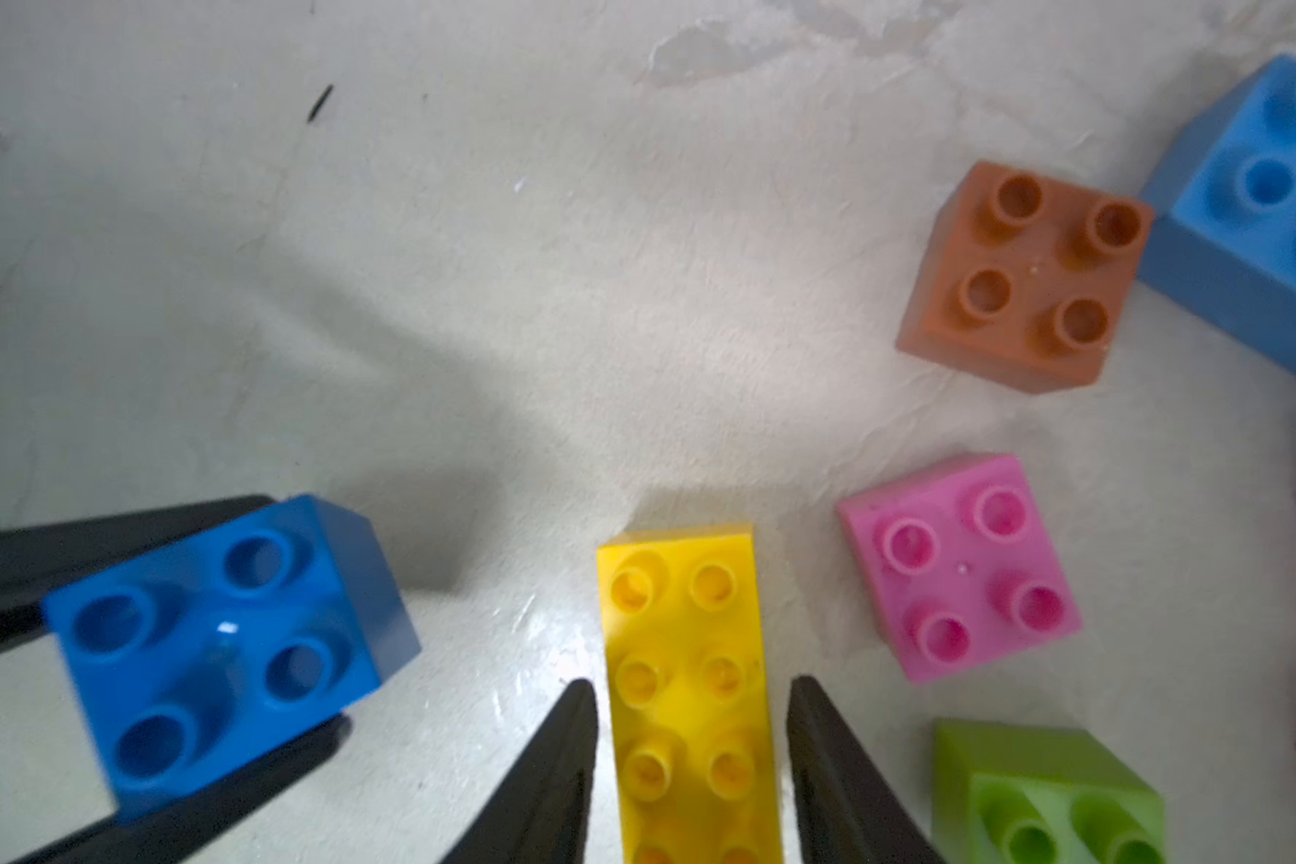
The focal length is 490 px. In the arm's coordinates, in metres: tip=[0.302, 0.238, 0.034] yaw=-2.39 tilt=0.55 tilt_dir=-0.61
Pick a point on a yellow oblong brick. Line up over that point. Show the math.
Yellow oblong brick: pixel (687, 607)
Where the gripper would land: (695, 714)
Error right in the picture ~ -0.001 m
Error up in the picture ~ 0.020 m
Picture right, in the arm's axes = (cos(yaw), sin(yaw)) = (cos(-2.39), sin(-2.39)) = (-0.731, -0.683)
Picture up, in the arm's axes = (-sin(yaw), cos(yaw)) = (0.683, -0.731)
Move = error right * picture right + error up * picture up = -0.001 * (-0.731, -0.683) + 0.020 * (0.683, -0.731) = (0.014, -0.014) m
Goal = tip + move = (0.302, 0.238) + (0.014, -0.014) = (0.316, 0.224) m
Distance to move = sqrt(0.014**2 + (-0.014)**2) = 0.01980 m
Already lined up (within 0.02 m)? 0.01980 < 0.02, so yes
